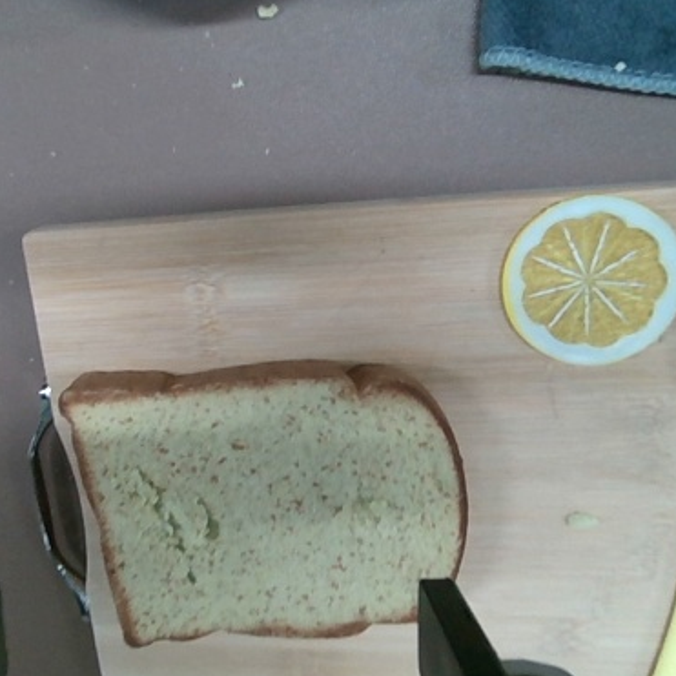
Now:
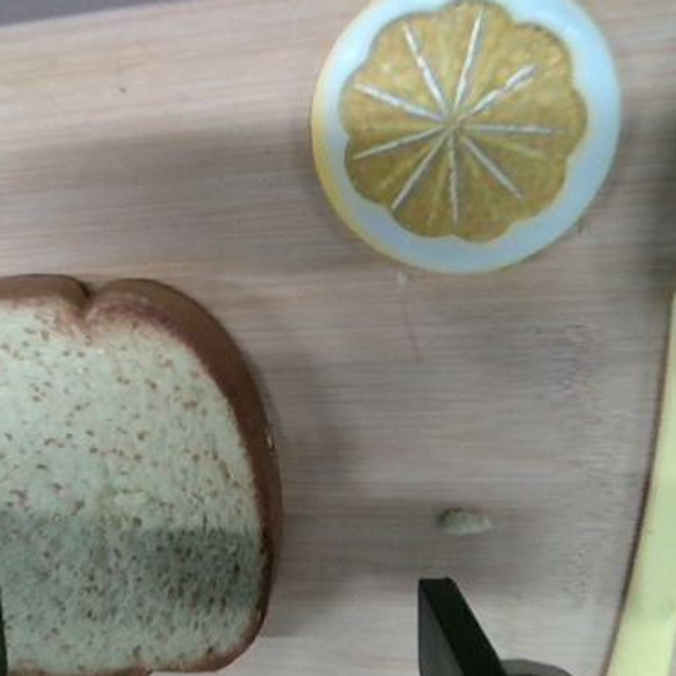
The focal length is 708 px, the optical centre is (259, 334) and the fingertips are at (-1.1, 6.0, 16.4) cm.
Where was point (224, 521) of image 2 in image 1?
[436, 518]
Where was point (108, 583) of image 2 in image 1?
[350, 563]
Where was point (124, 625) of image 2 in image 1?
[357, 591]
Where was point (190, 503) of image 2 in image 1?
[415, 507]
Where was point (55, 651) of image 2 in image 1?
[302, 611]
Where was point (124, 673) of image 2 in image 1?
[351, 626]
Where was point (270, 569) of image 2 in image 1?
[462, 549]
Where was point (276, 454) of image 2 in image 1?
[461, 476]
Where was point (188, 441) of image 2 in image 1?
[419, 467]
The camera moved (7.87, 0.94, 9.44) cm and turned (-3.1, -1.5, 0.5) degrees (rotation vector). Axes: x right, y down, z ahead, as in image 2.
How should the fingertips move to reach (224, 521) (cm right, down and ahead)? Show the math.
In image 1: (436, 518)
Lens distortion: small
Without the rotation = (436, 518) rotated by (3.1, 1.5, -0.5) degrees = (455, 477)
Shift in x = 455 - 224 = 231 px
Pixels from centre = 455 - 259 = 196 px
Depth = (focal length * move right - pixels from centre * move ahead) / shift = (708 * 7.87 - 196 * 9.44) / 231 = (5571.96 - 1850.24) / 231 = 3721.72 / 231 = 16.1 cm
Right of the camera = (x - centre x) * depth / focal length = (224 - 259) * 16.1 / 708 = -0.8 cm
Down from the camera = (y - centre y) * depth / focal length = (521 - 334) * 16.1 / 708 = 4.3 cm
Offset = (right, down, depth) - fingertips = (-0.8, 4.3, 16.1) - (-1.1, 6.0, 16.4) = (0.3, -1.7, -0.3) cm
Is that point where the fingertips would close? maybe
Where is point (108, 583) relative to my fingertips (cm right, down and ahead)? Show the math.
In image 1: (350, 563)
Lens distortion: small
Without the rotation = (350, 563) rotated by (3.1, 1.5, -0.5) degrees = (369, 521)
Shift in x = 369 - 108 = 261 px
Pixels from centre = 369 - 259 = 110 px
Depth = (focal length * move right - pixels from centre * move ahead) / shift = (708 * 7.87 - 110 * 9.44) / 261 = (5571.96 - 1038.4) / 261 = 4533.56 / 261 = 17.4 cm
Right of the camera = (x - centre x) * depth / focal length = (108 - 259) * 17.4 / 708 = -3.7 cm
Down from the camera = (y - centre y) * depth / focal length = (583 - 334) * 17.4 / 708 = 6.1 cm
Offset = (right, down, depth) - fingertips = (-3.7, 6.1, 17.4) - (-1.1, 6.0, 16.4) = (-2.6, 0.1, 1.0) cm
Is that point where the fingertips would close? maybe
